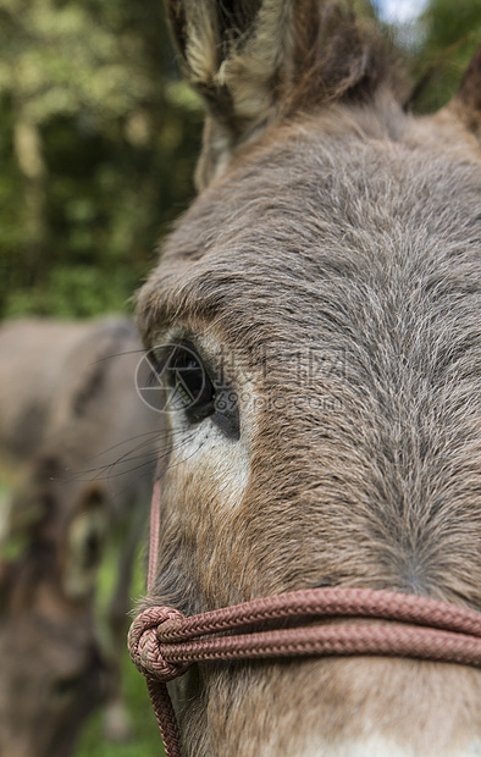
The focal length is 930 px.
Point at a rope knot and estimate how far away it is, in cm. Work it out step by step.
Location: (153, 646)
Edge pixels: (148, 608), (159, 680)
Apparent size = √((159 − 148)² + (680 − 608)²) = 73 px
Real size ≈ 3.2 cm
Depth = focal length × real size ÷ apparent size = 930 × 3.2 ÷ 73 = 40.8 cm
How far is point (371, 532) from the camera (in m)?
0.358
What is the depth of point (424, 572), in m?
0.349
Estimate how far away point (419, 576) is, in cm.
34.8
